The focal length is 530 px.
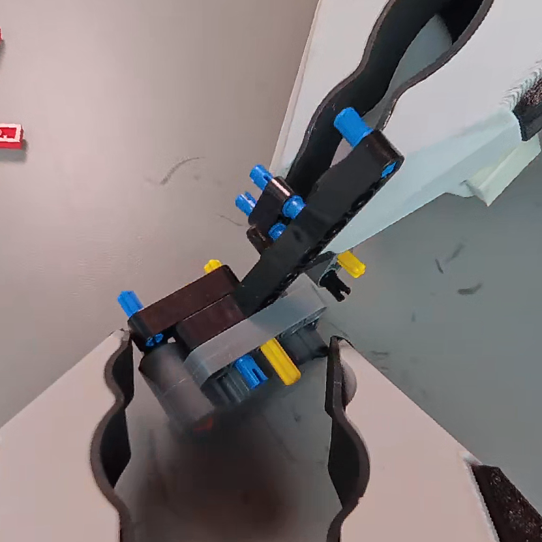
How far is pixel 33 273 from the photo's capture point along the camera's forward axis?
0.577 ft

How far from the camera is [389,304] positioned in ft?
0.621

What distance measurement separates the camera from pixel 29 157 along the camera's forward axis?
20.0 cm

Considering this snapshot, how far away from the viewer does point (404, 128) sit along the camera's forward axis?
137mm

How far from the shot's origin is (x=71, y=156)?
0.203m

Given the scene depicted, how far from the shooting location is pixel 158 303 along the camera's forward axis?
0.437 ft

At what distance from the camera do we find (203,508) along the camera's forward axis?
0.143 meters
